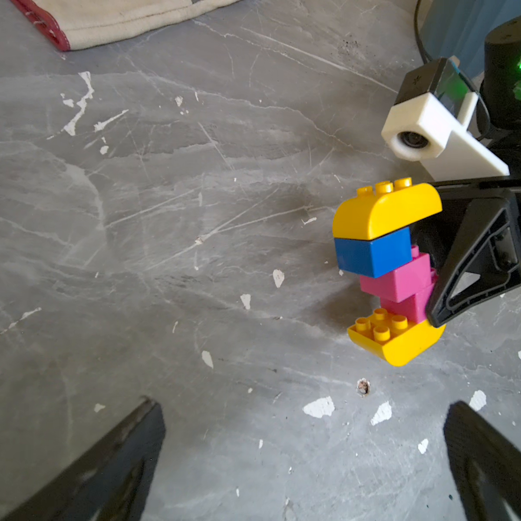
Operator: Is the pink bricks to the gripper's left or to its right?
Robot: For the pink bricks, it's right.
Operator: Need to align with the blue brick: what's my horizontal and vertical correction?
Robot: Slide 4.0 centimetres to the right and 1.4 centimetres up.
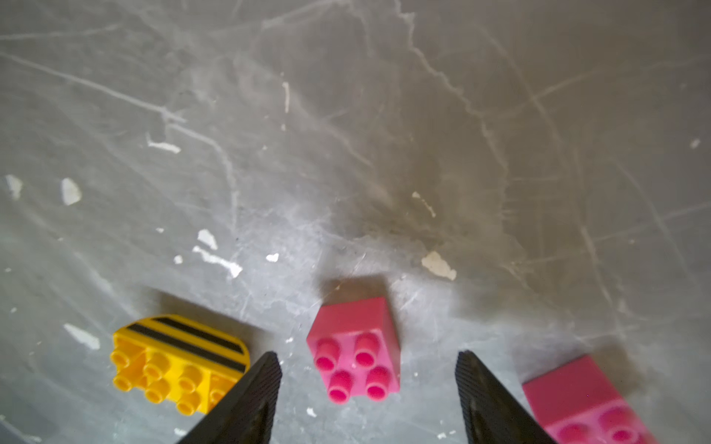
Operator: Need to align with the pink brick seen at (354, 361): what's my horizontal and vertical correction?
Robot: Slide 0.4 centimetres to the left and 0.1 centimetres up.
